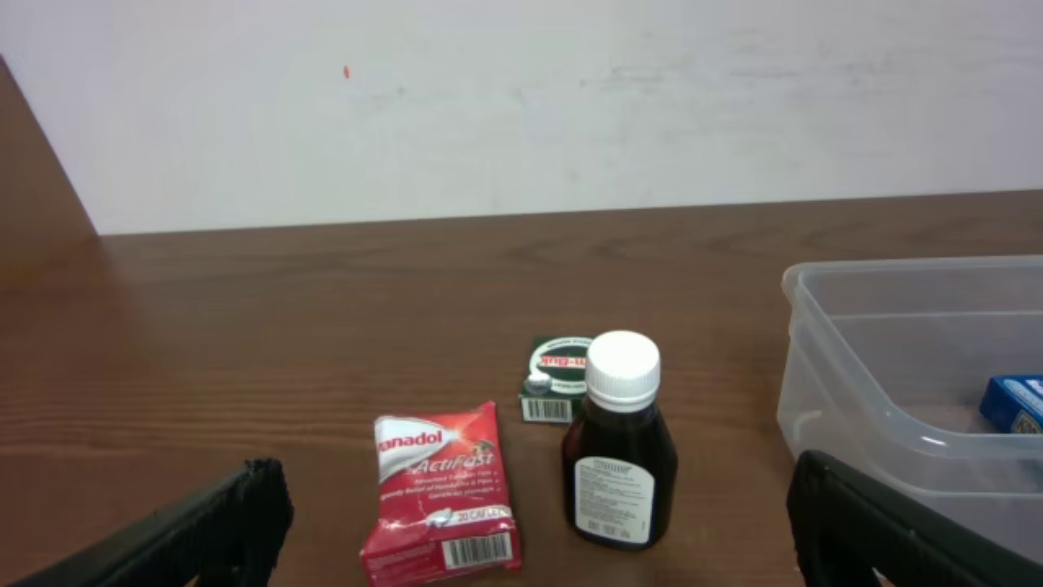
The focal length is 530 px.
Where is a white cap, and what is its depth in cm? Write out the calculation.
Pixel: (621, 353)
Edges: (622, 331), (622, 411)
Size in the image = 411 − 331 = 80 px
Physical size ≈ 3.3 cm
Depth = focal length × physical size ÷ size in the image = 530 × 3.3 ÷ 80 = 21.9 cm
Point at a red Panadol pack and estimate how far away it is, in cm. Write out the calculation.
Pixel: (444, 535)
Edges: (380, 502), (506, 485)
Size in the image = √((506 − 380)² + (502 − 485)²) = 127 px
Physical size ≈ 5.9 cm
Depth = focal length × physical size ÷ size in the image = 530 × 5.9 ÷ 127 = 24.6 cm
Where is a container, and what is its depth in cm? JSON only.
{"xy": [906, 326], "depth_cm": 30.0}
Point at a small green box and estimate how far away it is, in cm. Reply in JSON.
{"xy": [551, 393], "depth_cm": 32.5}
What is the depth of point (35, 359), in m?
0.43
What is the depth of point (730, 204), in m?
0.61
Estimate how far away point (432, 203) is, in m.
0.61
